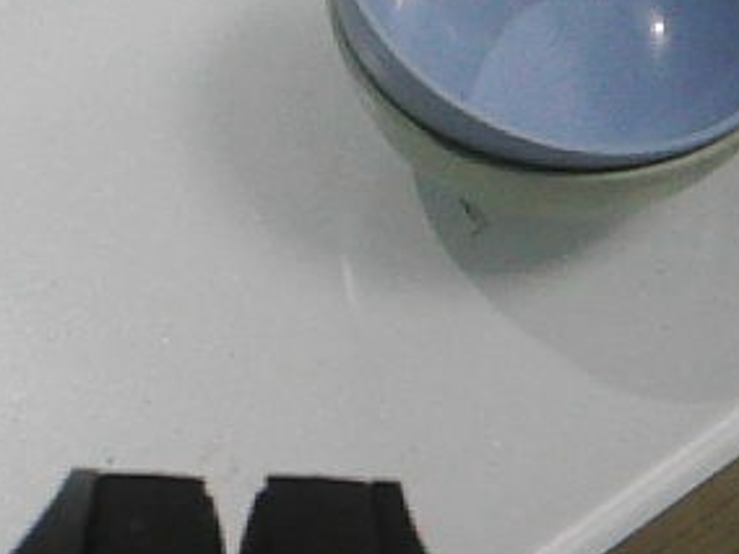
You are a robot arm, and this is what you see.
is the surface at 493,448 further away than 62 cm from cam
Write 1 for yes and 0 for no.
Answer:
0
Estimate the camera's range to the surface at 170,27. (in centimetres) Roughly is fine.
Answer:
43 cm
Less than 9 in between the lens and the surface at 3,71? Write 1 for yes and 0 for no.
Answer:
0
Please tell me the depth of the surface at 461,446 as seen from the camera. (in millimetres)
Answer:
357 mm
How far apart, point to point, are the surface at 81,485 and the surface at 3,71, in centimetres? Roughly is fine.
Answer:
34 cm
